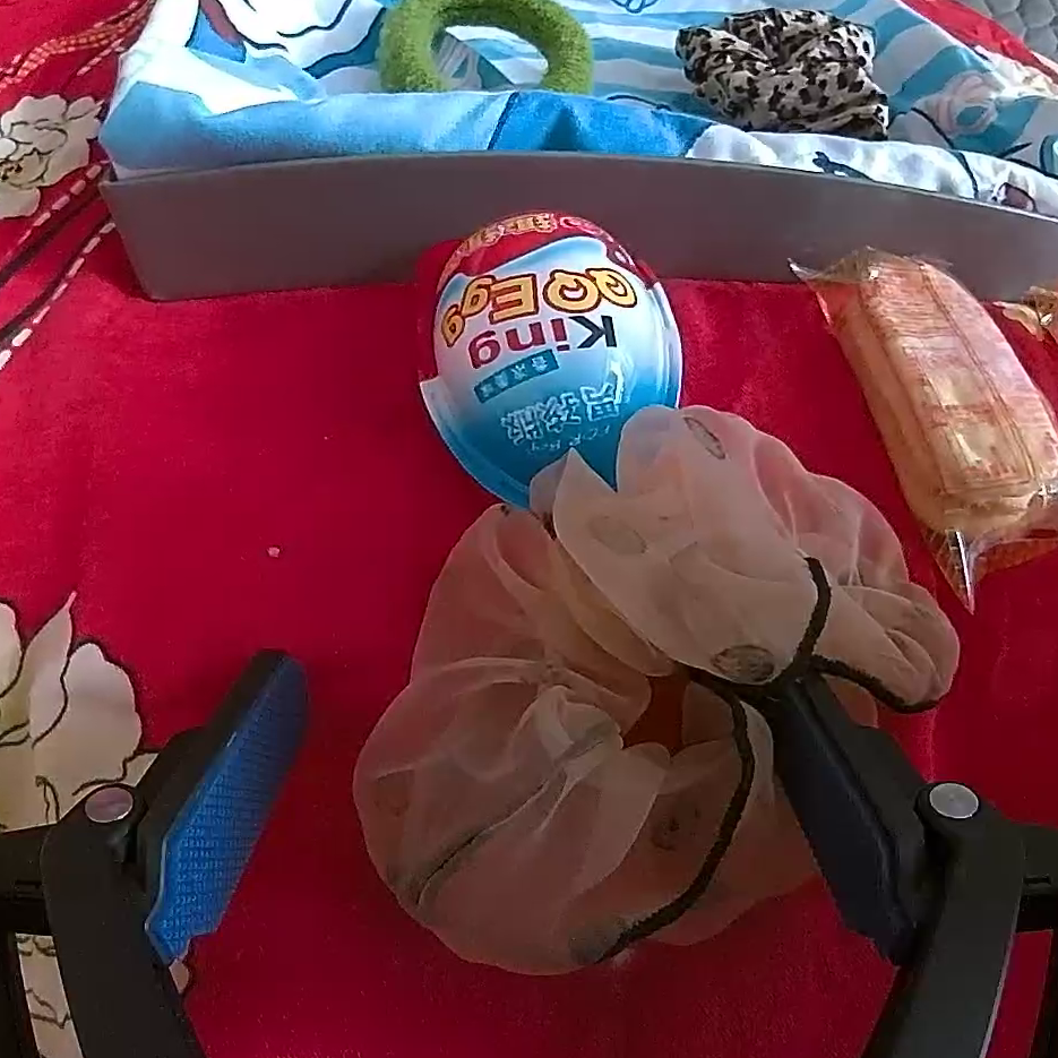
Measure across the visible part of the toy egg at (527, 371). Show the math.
Real span ≈ 5.0 cm
Endpoints: (455, 454), (629, 255)
Apparent span = √((629 - 455)² + (454 - 255)²) = 264 px
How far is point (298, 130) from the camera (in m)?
0.132
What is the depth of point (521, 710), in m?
0.092
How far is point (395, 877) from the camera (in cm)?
8.6
